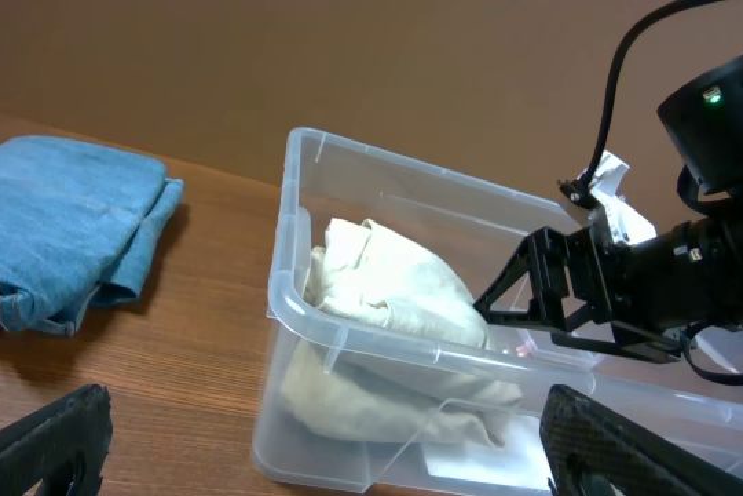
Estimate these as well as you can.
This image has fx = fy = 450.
Need to move the gripper away from the blue garment located at (24, 228) — which way sideways should it go?
right
The container located at (351, 181) doesn't move. Which way, right or left, does the blue garment located at (24, 228) need to travel in the image to reach it?
right
